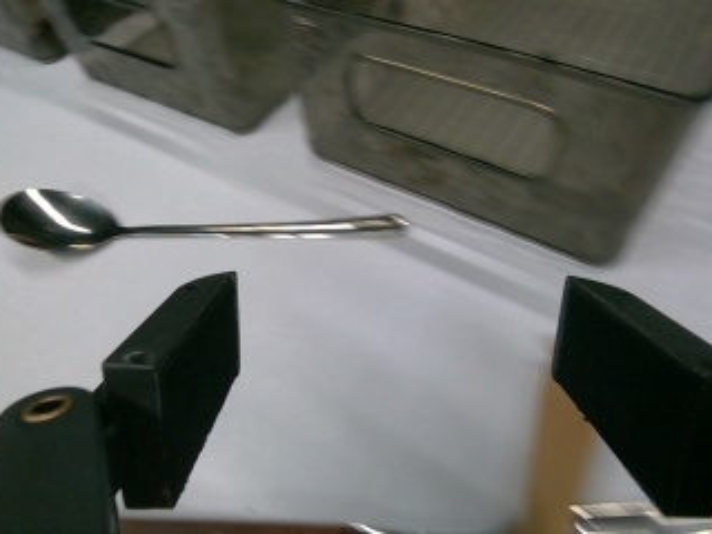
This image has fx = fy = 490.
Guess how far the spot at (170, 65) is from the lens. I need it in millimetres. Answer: about 251 mm
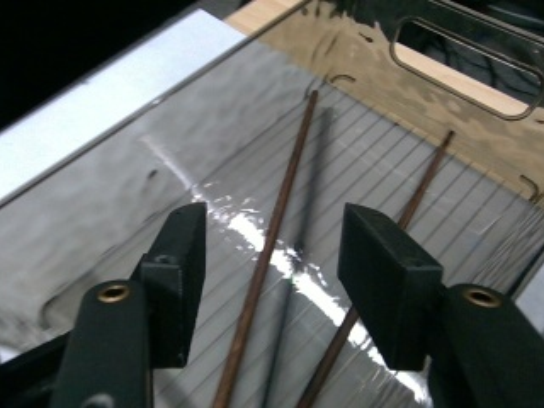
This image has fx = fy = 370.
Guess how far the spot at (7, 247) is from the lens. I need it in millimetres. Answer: about 150 mm
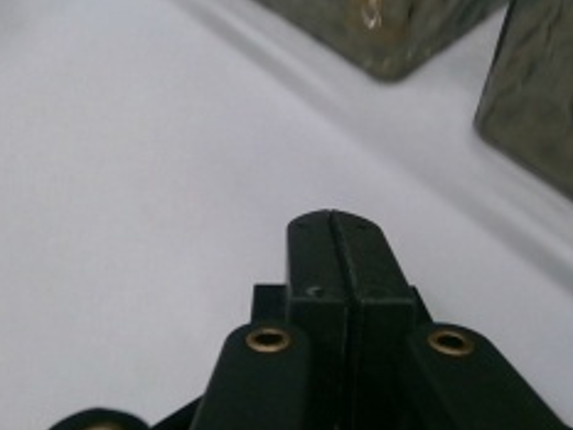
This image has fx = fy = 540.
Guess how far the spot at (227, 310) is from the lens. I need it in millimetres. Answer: about 182 mm
